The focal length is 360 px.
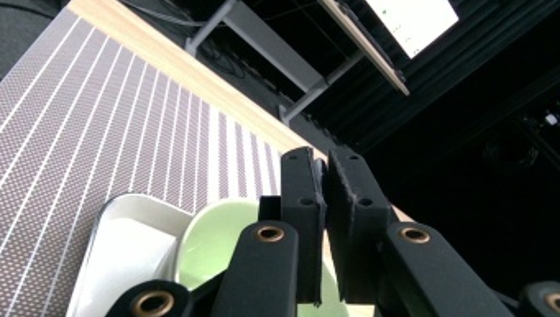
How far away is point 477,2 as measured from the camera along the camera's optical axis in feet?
7.340

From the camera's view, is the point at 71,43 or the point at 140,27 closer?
the point at 71,43

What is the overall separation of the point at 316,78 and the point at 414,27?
638mm

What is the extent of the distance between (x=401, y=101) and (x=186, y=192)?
2.601 m

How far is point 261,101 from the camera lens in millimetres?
2303

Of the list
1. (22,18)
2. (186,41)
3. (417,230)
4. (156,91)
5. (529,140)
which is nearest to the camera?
(417,230)

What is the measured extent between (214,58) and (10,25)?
1.121 meters

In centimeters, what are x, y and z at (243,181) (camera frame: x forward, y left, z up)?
(34.6, 3.5, -2.2)

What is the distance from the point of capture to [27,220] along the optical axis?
18.0cm

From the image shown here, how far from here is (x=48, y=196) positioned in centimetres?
19.6

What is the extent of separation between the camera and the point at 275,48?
2.061 metres

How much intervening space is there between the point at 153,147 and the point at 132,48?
121 mm

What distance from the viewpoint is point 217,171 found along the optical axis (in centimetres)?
32.4

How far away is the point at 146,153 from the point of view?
271 mm

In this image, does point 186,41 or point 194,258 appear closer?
point 194,258

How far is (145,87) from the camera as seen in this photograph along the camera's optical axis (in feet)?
1.045

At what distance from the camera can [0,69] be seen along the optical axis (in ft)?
3.463

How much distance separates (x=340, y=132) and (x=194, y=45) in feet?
4.446

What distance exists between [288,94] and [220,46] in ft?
1.950

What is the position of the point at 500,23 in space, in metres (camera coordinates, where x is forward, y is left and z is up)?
(2.313, -1.466, 0.897)

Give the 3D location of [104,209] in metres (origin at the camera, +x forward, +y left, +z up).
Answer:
(0.191, 0.093, -0.027)

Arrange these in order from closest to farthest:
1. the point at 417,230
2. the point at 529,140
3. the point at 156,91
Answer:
1. the point at 417,230
2. the point at 156,91
3. the point at 529,140

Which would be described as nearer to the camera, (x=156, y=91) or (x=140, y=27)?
(x=156, y=91)
